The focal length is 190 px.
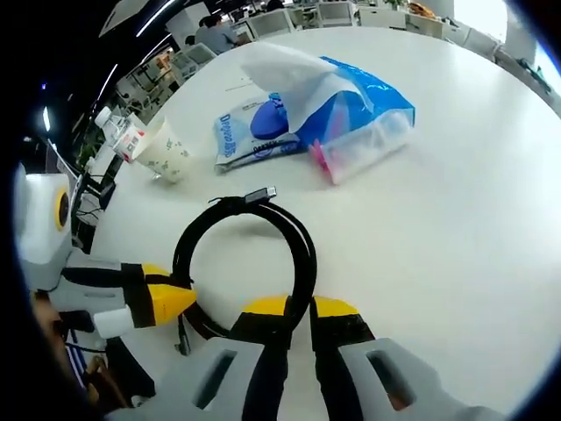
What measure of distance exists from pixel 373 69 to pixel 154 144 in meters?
0.38

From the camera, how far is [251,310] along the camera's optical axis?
84mm

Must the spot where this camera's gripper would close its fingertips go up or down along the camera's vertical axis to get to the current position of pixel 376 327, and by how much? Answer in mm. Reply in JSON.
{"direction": "down", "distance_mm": 31}

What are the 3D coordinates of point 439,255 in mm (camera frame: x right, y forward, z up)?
(121, 119, -34)

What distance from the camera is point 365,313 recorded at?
4.74 inches

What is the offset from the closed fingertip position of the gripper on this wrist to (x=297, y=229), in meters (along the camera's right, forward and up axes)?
(-0.009, 0.015, 0.044)

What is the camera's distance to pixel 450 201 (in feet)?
0.43

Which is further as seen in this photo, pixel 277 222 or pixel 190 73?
pixel 190 73

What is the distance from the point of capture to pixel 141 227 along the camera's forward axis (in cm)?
23.5

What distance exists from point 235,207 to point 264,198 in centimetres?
2.7

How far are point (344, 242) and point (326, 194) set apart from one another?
4.8 cm

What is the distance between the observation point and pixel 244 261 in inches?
6.41

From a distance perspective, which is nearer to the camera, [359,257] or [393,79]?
[359,257]

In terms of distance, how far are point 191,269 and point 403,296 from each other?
0.21 meters

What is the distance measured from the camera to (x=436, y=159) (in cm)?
15.1

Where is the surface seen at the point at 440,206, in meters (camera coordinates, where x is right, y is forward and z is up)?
(0.134, 0.133, 0.008)

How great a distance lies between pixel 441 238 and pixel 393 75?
291 millimetres

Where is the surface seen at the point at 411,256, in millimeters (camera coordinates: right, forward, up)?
(94, 127, -34)

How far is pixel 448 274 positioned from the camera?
0.11 m

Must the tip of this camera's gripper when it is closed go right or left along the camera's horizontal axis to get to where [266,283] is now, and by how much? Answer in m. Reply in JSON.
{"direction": "left", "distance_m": 0.036}

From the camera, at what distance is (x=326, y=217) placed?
159 mm

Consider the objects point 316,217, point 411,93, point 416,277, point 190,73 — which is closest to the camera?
point 416,277

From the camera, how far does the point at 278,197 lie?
17.9 cm

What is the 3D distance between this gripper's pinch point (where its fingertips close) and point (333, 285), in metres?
0.02

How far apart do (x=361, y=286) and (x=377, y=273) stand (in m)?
0.02

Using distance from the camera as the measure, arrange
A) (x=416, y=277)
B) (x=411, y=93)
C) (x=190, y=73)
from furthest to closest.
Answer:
(x=190, y=73) → (x=411, y=93) → (x=416, y=277)

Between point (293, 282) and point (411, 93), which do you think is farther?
point (411, 93)
